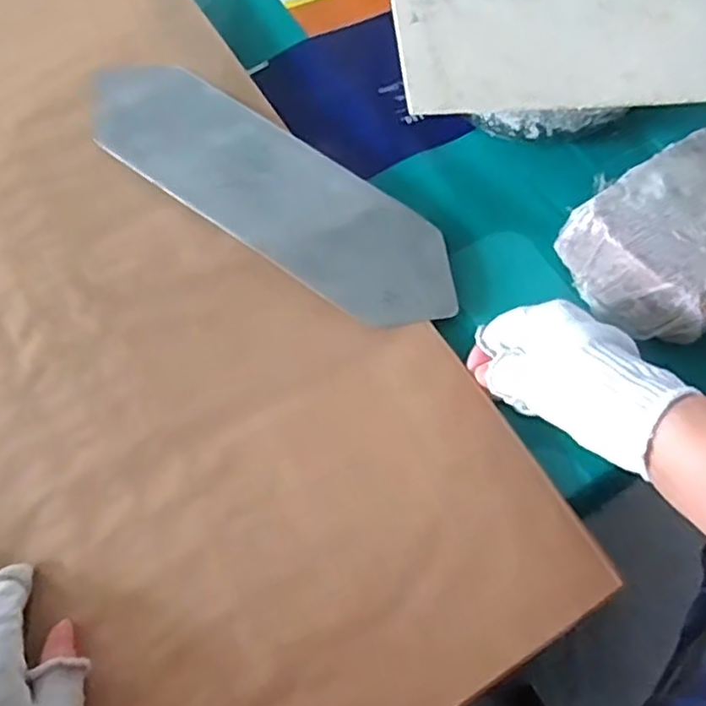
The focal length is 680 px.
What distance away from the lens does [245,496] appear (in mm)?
425

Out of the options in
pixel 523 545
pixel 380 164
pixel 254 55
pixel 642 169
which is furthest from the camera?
pixel 254 55

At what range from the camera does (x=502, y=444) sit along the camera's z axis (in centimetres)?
44.4

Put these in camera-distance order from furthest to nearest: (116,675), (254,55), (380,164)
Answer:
(254,55) → (380,164) → (116,675)

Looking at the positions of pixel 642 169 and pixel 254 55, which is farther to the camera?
pixel 254 55

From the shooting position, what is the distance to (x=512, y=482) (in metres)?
0.432

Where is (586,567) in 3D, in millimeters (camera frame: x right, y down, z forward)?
(141, 130, 420)

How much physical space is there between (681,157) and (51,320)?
459 mm

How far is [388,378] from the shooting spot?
1.499ft

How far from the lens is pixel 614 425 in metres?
0.379

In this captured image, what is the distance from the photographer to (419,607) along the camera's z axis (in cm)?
40.5

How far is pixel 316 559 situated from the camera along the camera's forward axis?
0.413 metres

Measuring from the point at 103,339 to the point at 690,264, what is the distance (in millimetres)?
394

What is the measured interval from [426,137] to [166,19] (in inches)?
9.72

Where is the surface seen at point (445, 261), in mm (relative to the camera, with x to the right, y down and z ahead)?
(68, -68, 499)

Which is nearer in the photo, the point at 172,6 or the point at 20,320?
the point at 20,320

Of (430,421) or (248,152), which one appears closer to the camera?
(430,421)

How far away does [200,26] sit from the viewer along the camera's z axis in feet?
1.871

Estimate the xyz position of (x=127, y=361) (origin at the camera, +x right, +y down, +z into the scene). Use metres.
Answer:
(-0.154, 0.005, 0.454)

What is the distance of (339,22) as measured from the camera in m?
0.613

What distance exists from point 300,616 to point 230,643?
0.042 meters

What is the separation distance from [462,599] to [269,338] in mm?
206

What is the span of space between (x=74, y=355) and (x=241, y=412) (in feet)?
0.399
